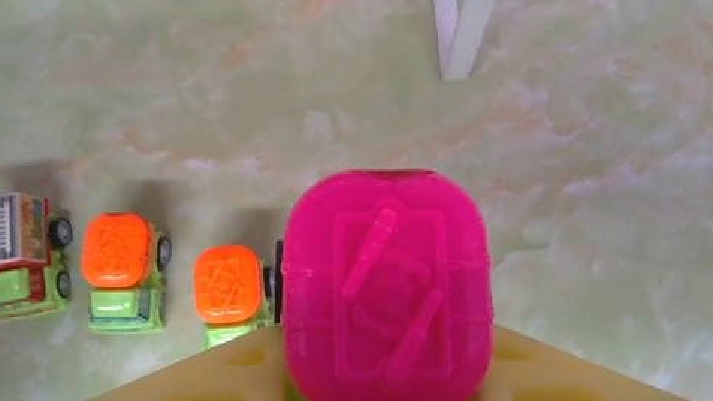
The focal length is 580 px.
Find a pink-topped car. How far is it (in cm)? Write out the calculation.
Pixel: (387, 297)
Endpoints: (283, 296), (491, 296)
Apparent size = 491 - 283 = 208 px
Actual size: about 2.4 cm
Distance from the camera = focal length * actual size / apparent size = 580 * 2.4 / 208 = 6.7 cm
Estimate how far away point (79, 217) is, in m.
0.269
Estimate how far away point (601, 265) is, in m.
0.258
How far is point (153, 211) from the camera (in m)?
0.269
